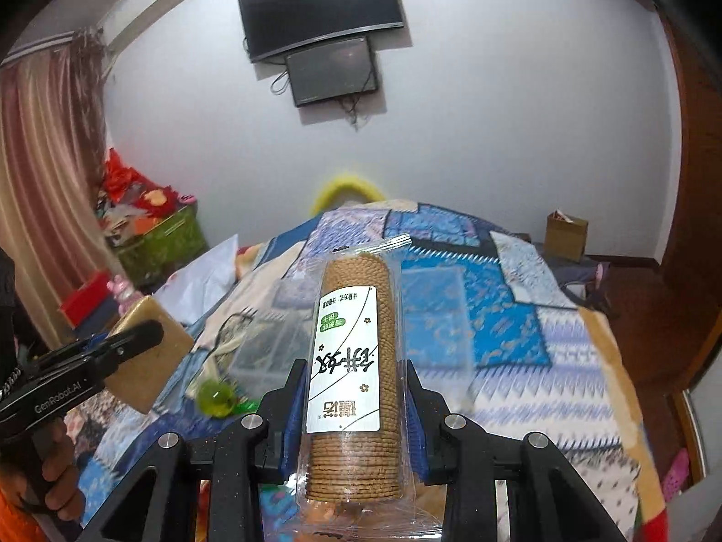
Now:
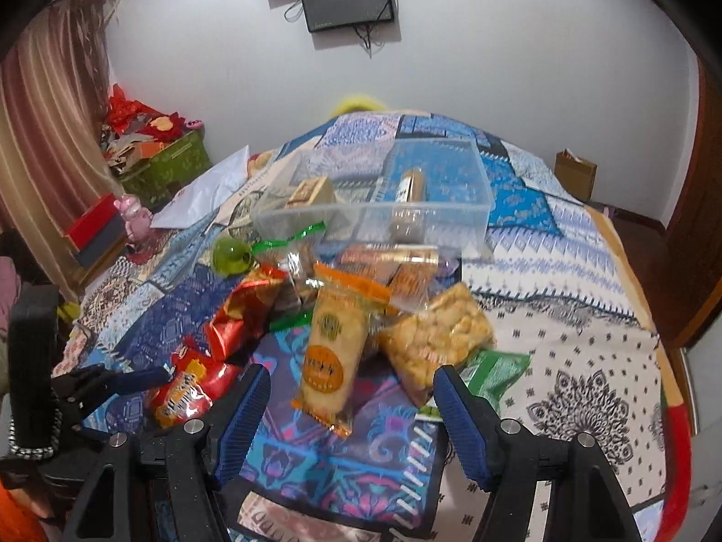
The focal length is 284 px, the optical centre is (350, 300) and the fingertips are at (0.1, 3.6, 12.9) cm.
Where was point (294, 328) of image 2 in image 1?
[278, 491]
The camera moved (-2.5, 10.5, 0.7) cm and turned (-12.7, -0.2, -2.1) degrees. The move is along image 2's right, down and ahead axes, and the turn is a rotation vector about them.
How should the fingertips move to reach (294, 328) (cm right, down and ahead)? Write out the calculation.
Match in image 1: (278, 491)
Lens distortion: too large to triangulate
Depth ≈ 25.2 cm
Right of the camera = (x - centre x) × depth / focal length = (294 - 350) × 25.2 / 284 = -5.0 cm
Down from the camera = (y - centre y) × depth / focal length = (328 - 300) × 25.2 / 284 = 2.5 cm
From the fingertips = (right, down, depth) - fingertips = (-5.0, 2.5, 25.2) - (0.1, 3.6, 12.9) = (-5.1, -1.1, 12.3) cm
Between the fingers? no
